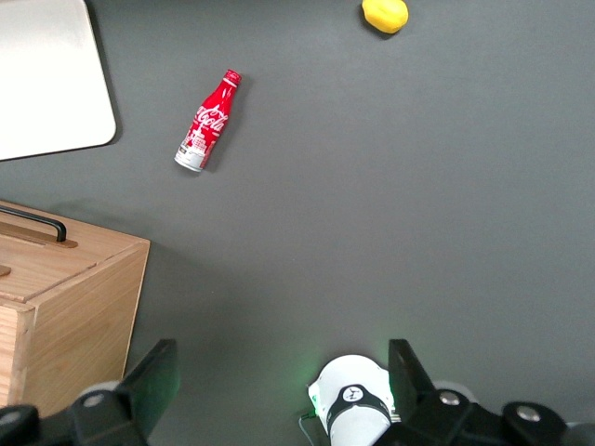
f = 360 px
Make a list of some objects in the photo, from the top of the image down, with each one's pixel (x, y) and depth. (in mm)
red coca-cola bottle: [193, 152]; 625 mm
wooden box: [68, 308]; 479 mm

